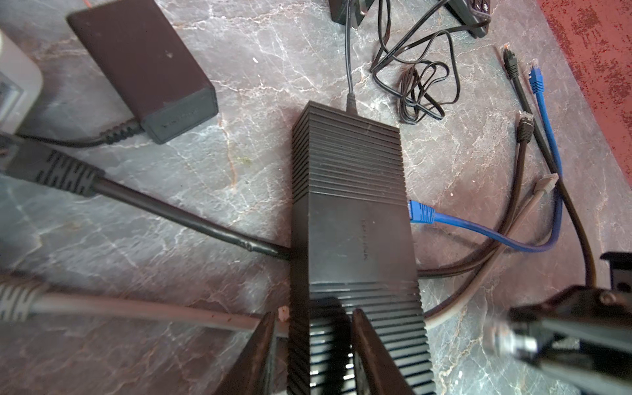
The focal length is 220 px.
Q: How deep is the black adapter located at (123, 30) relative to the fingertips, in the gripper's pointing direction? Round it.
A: 2 inches
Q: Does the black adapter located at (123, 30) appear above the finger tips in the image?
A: yes
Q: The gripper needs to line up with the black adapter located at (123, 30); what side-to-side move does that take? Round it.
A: left 3 inches
